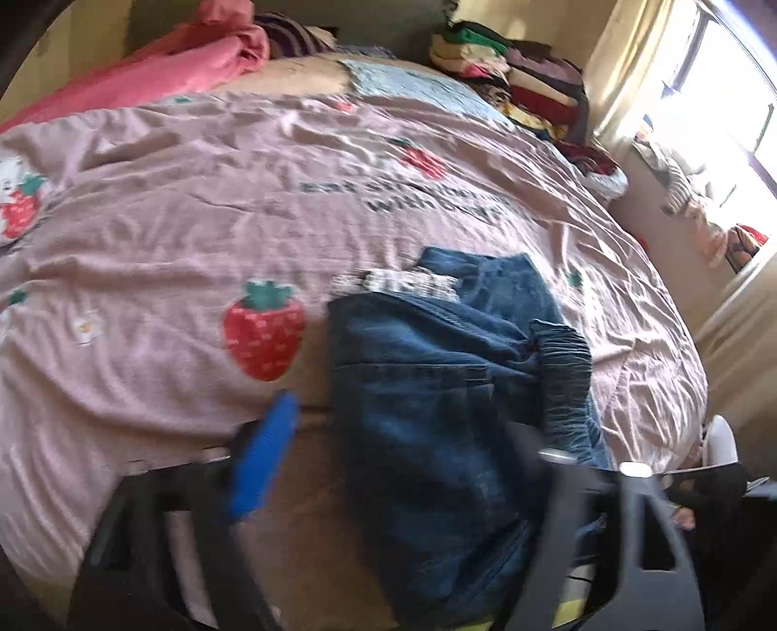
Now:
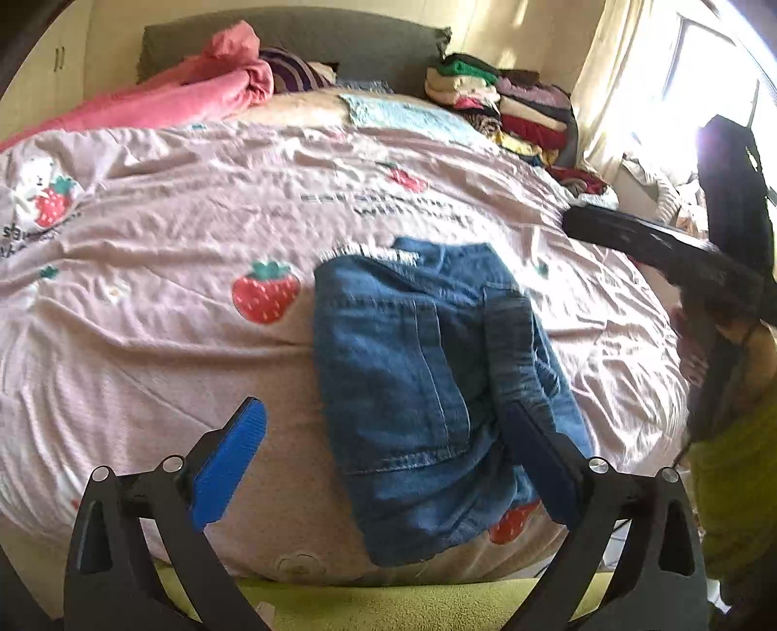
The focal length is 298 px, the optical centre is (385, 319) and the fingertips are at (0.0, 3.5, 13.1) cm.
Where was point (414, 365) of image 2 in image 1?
[460, 454]
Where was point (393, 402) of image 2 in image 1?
[431, 500]
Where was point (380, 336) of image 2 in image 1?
[417, 417]
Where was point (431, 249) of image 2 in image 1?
[466, 266]
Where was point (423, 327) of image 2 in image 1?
[472, 398]
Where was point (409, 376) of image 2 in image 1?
[453, 469]
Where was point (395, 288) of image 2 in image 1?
[430, 337]
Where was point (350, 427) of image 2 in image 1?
[381, 527]
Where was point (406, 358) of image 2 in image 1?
[450, 445]
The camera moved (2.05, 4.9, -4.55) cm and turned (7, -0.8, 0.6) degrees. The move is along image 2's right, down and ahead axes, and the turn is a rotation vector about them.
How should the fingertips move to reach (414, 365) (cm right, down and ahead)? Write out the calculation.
Same point in image 1: (460, 454)
Lens distortion: too large to triangulate
Depth ≈ 15.9 cm
Right of the camera = (x - centre x) * depth / focal length = (414 - 385) * 15.9 / 298 = 1.5 cm
Down from the camera = (y - centre y) * depth / focal length = (365 - 319) * 15.9 / 298 = 2.5 cm
Offset = (right, down, depth) - fingertips = (1.5, 2.5, 15.9) - (0.0, 3.5, 13.1) = (1.5, -1.0, 2.8) cm
Would the fingertips close on that exact spot? no
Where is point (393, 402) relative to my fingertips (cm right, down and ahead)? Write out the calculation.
Same point in image 1: (431, 500)
Lens distortion: too large to triangulate
Depth ≈ 14.4 cm
Right of the camera = (x - centre x) * depth / focal length = (393 - 385) * 14.4 / 298 = 0.4 cm
Down from the camera = (y - centre y) * depth / focal length = (402 - 319) * 14.4 / 298 = 4.0 cm
Offset = (right, down, depth) - fingertips = (0.4, 4.0, 14.4) - (0.0, 3.5, 13.1) = (0.4, 0.5, 1.3) cm
Would the fingertips close on that exact spot? maybe
